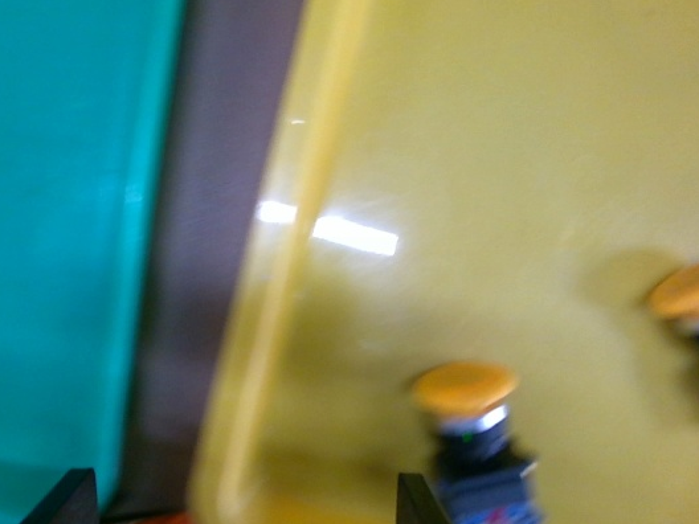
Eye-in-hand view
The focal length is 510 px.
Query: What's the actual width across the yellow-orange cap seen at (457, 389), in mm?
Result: Approximately 39 millimeters.
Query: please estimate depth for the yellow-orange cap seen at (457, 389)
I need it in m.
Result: The depth is 0.208 meters.
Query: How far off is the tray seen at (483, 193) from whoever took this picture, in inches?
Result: It's 8.8 inches away.
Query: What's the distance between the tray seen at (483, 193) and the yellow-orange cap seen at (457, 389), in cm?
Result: It's about 8.6 centimeters.
